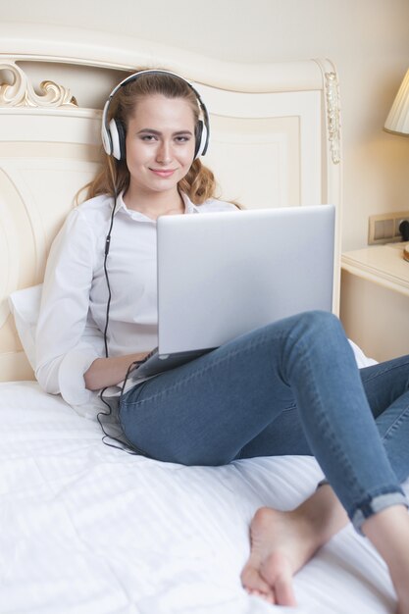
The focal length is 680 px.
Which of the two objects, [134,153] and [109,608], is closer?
[109,608]

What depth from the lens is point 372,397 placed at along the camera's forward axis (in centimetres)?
125

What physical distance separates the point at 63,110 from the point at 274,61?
628 millimetres

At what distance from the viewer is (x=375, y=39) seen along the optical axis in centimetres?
193

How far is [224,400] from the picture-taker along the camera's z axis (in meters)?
1.07

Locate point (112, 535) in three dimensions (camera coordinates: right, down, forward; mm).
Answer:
(-131, 324, 971)

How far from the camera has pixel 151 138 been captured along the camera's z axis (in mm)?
1412

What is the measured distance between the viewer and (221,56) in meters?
1.73

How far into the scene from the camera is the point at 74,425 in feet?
4.24

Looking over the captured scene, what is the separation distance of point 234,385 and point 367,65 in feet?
4.16

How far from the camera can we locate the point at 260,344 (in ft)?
3.29

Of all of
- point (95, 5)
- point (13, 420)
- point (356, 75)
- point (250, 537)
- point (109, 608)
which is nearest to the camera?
point (109, 608)

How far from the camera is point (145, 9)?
161cm

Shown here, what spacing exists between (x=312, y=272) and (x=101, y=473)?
1.55 ft

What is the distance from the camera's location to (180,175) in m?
1.44

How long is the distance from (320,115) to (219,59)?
0.97 ft

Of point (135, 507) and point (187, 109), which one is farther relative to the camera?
point (187, 109)

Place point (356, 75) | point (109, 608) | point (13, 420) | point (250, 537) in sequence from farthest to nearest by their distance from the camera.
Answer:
point (356, 75), point (13, 420), point (250, 537), point (109, 608)

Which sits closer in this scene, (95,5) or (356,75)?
(95,5)

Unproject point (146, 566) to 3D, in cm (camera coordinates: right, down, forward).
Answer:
(-8, 35, 91)

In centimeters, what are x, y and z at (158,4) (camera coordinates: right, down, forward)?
(-11, -72, 162)

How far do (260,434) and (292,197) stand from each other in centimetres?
76

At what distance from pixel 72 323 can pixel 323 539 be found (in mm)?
640
